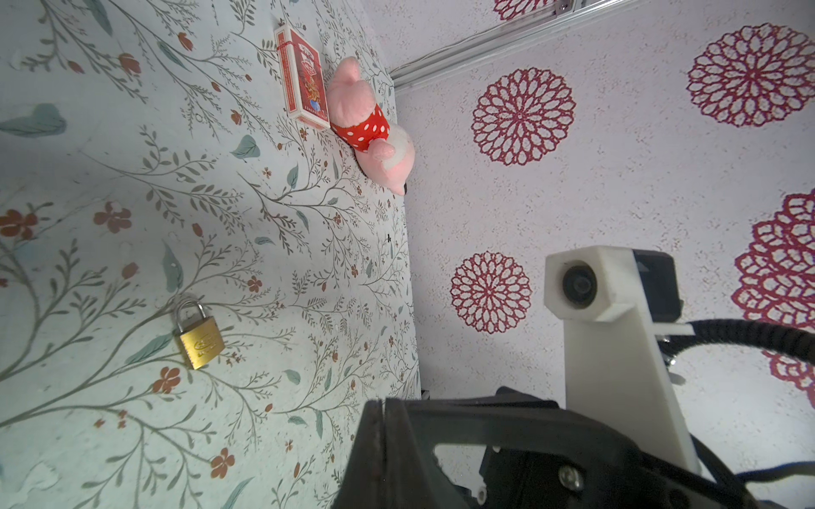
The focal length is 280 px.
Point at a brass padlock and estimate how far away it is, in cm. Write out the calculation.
Pixel: (202, 342)
Endpoints: (183, 300), (211, 360)
Size in the image = sqrt((211 - 183)**2 + (360 - 300)**2) = 66 px
True size ~ 4.2 cm
Depth = focal length * true size / size in the image = 280 * 4.2 / 66 = 17.8 cm
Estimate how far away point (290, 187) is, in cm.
30.6
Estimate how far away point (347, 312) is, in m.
0.38
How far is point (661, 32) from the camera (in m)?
0.54
